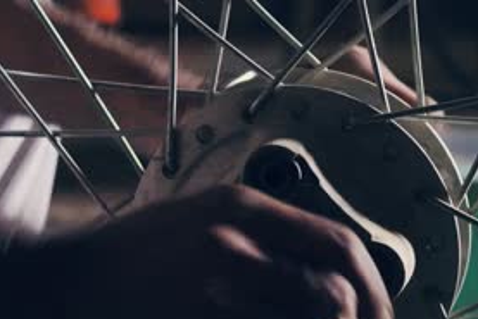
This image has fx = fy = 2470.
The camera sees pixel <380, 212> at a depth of 110 centimeters.
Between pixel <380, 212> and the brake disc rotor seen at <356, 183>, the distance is 2 centimeters.
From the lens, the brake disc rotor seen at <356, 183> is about 109 centimeters away.
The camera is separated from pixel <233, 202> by 98 centimeters.
